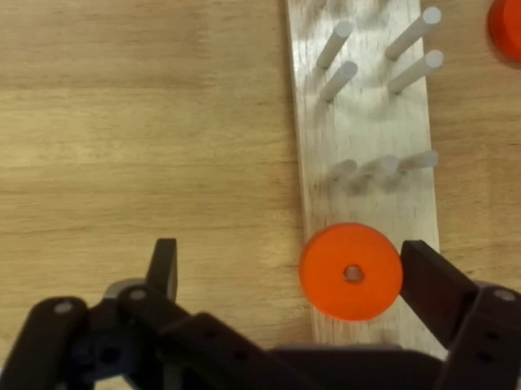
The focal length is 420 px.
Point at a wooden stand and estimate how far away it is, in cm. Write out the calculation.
Position in the image: (368, 126)
Edges: (296, 129), (428, 119)
Apparent size = √((428 − 296)² + (129 − 119)²) = 132 px
Actual size ≈ 5.9 cm
Depth = focal length × actual size / apparent size = 420 × 5.9 / 132 = 18.8 cm
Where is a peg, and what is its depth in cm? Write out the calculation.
Position in the image: (428, 64)
Edges: (391, 91), (442, 53)
Apparent size = √((442 − 391)² + (91 − 53)²) = 64 px
Actual size ≈ 2.6 cm
Depth = focal length × actual size / apparent size = 420 × 2.6 / 64 = 17.1 cm
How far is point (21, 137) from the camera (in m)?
0.198
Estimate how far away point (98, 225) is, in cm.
20.2
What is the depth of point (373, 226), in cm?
19.2
